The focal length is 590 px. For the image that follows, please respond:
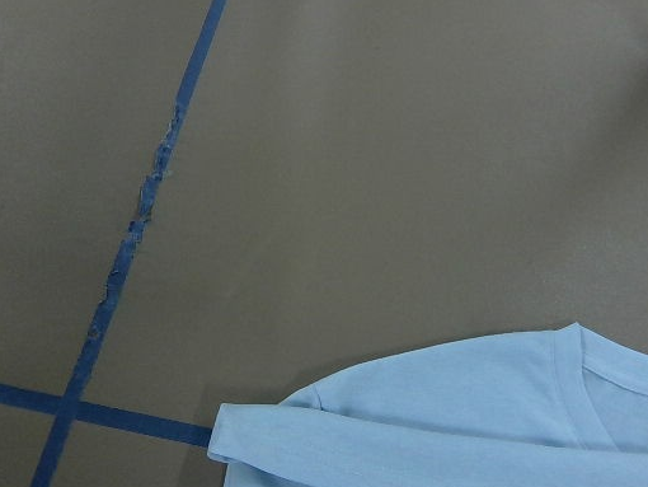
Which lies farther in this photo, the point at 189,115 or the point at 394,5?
the point at 394,5

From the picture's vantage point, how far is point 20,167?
1.224 ft

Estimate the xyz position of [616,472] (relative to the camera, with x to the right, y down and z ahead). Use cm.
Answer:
(16.2, 12.7, 31.9)

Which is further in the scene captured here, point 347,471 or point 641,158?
point 641,158

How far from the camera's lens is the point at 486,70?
427 millimetres

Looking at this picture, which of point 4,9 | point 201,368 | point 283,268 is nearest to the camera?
point 201,368

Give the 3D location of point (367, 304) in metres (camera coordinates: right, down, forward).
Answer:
(0.026, 0.037, 0.352)

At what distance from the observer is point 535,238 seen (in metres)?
0.376

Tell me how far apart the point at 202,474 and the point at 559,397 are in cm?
20.4

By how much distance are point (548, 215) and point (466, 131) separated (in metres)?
0.079

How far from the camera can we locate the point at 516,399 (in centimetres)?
33.4

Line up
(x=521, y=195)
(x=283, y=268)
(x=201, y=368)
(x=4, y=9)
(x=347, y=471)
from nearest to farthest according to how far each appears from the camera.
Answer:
(x=347, y=471) < (x=201, y=368) < (x=283, y=268) < (x=521, y=195) < (x=4, y=9)

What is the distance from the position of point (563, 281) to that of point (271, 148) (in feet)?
0.672

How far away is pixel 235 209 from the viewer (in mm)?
371

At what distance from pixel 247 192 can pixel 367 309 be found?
4.18 inches

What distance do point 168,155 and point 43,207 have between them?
0.080 metres

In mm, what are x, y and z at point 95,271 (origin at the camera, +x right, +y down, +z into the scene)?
(-133, 16, 349)

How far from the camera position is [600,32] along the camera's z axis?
0.449 metres

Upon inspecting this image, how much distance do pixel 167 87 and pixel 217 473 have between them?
249 mm

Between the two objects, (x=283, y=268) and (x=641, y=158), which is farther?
(x=641, y=158)

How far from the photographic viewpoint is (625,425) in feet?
1.087

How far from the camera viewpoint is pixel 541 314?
0.356 meters

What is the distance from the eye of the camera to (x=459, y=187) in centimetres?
38.7
